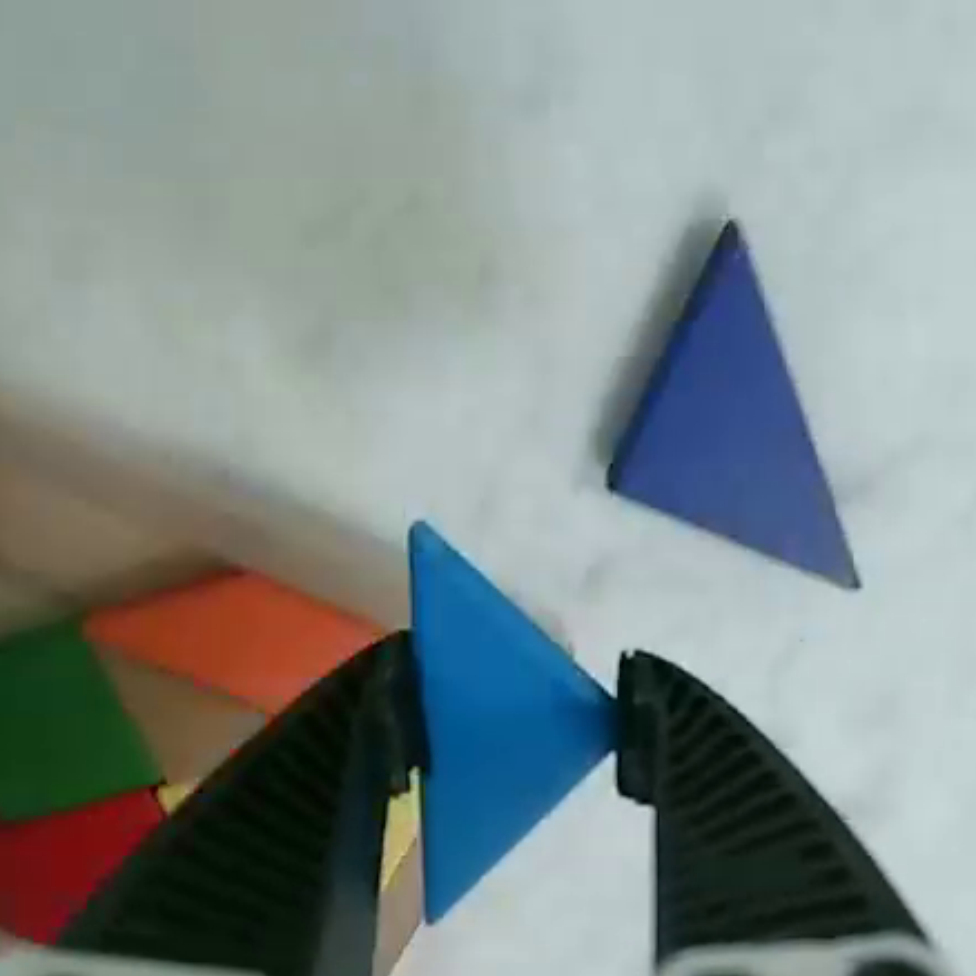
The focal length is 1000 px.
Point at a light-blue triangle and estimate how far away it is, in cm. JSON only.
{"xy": [518, 718], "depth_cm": 12.4}
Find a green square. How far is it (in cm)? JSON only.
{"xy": [27, 711], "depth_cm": 18.1}
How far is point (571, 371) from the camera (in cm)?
16.4
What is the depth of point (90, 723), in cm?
18.1
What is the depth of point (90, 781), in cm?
18.6
